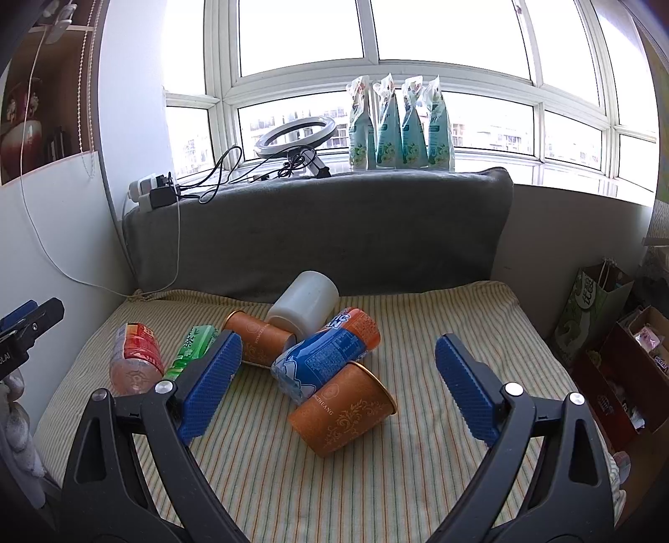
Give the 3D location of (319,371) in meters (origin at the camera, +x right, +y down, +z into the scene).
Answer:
(-0.017, 0.107, 0.242)

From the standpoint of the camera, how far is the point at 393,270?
45.7cm

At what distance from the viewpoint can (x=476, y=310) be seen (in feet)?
1.17

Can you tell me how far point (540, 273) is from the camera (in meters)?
0.45

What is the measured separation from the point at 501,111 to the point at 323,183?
3.868 feet

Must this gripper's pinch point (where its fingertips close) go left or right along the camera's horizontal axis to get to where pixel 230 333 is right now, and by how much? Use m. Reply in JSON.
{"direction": "left", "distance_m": 0.049}

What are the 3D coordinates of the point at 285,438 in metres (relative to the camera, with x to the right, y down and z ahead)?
(-0.053, 0.182, 0.220)

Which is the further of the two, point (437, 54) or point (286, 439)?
point (437, 54)

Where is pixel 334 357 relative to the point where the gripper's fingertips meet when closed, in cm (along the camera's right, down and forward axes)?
(-0.3, 6.2, 12.9)

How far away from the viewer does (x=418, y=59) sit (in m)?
0.87

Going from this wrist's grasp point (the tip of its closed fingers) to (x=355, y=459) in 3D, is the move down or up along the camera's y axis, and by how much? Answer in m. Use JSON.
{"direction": "down", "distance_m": 0.150}

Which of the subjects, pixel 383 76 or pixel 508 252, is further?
pixel 383 76

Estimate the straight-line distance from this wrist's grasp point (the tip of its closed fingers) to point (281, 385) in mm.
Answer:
159

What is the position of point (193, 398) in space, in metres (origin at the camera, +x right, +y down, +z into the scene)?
(-0.047, 0.044, 0.067)

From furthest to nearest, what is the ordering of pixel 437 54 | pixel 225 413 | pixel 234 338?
pixel 437 54, pixel 225 413, pixel 234 338

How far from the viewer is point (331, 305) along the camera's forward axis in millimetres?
371

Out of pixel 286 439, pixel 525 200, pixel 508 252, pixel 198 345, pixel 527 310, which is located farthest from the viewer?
pixel 527 310

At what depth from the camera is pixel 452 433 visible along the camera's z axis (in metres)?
0.20

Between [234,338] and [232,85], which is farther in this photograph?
[232,85]

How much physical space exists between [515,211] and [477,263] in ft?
0.43

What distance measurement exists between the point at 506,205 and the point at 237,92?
1.19 meters

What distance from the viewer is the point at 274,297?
48.0cm

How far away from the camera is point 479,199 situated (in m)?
0.39

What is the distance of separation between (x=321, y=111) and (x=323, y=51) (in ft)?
1.02

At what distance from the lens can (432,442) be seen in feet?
0.64

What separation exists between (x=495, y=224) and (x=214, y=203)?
1.695 feet

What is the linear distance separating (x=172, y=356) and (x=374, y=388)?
32.3 centimetres
